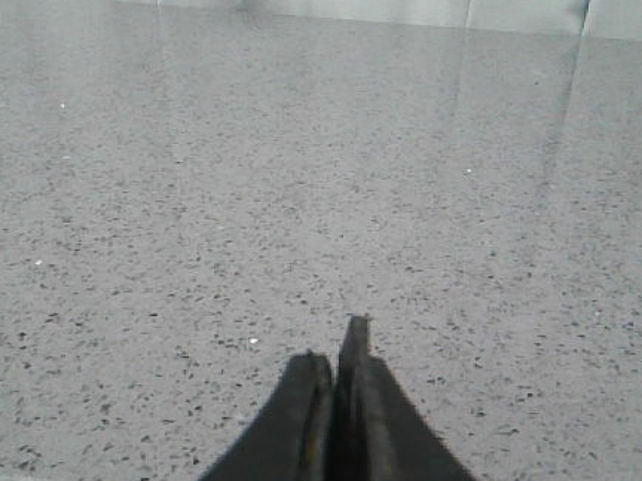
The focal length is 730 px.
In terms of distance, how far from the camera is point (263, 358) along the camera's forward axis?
24.0 cm

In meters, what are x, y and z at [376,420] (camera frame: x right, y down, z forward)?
(0.007, 0.023, 0.095)

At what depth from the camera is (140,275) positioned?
0.935ft

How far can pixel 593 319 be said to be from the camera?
0.268 meters

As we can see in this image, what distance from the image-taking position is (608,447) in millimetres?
209

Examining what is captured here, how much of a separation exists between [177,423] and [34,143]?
24.8 cm

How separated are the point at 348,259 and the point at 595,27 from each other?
547 millimetres

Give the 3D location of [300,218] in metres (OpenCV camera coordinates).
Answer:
(-0.009, -0.010, 0.334)

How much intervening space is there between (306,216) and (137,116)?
170mm

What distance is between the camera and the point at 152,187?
35.8 cm

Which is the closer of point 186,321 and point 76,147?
point 186,321

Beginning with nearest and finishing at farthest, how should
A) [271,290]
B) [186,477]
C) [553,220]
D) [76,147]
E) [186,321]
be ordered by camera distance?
1. [186,477]
2. [186,321]
3. [271,290]
4. [553,220]
5. [76,147]

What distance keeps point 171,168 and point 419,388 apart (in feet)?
0.673

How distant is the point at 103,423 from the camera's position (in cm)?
21.1

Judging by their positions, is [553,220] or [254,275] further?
[553,220]

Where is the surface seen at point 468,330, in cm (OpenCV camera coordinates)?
(5.3, 3.2, 25.9)

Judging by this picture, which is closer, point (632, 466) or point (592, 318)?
point (632, 466)

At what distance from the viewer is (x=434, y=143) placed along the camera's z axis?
43.4cm

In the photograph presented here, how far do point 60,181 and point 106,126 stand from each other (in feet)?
0.265

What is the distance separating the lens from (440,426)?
214 mm

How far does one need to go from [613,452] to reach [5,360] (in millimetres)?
187

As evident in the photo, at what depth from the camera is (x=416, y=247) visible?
0.314 meters

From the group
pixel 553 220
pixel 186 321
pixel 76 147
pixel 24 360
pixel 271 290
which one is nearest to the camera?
pixel 24 360
